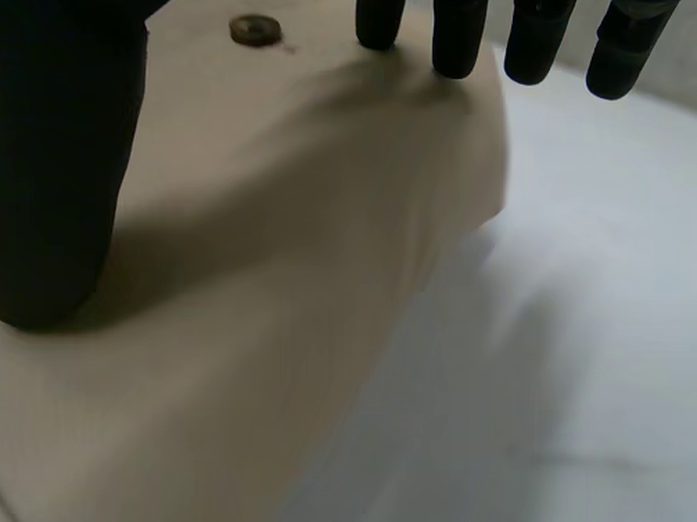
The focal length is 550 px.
Operator: How far into the scene is the spot at pixel (530, 135), counting from the camera? Reply in plain English.
Robot: The distance from the camera to the spot at pixel (530, 135) is 42.0 cm.
Operator: Where along the depth axis is the spot at pixel (571, 450), counting from the camera? Reply in plain English.
Robot: From the lens, the spot at pixel (571, 450) is about 17.7 cm away.
Operator: Let me know the depth of the spot at pixel (633, 483). Reply in plain English.
Robot: By my estimate, the spot at pixel (633, 483) is 17.0 cm from the camera.
Operator: I need the actual distance from the spot at pixel (696, 515) to the spot at pixel (530, 135), not the on-screen one. Reply in plain English.
Robot: Taking depth into account, the spot at pixel (696, 515) and the spot at pixel (530, 135) are 31.3 cm apart.
Operator: distance camera the spot at pixel (696, 515)
Reply in plain English.
Robot: The distance between the lens and the spot at pixel (696, 515) is 16.4 cm.
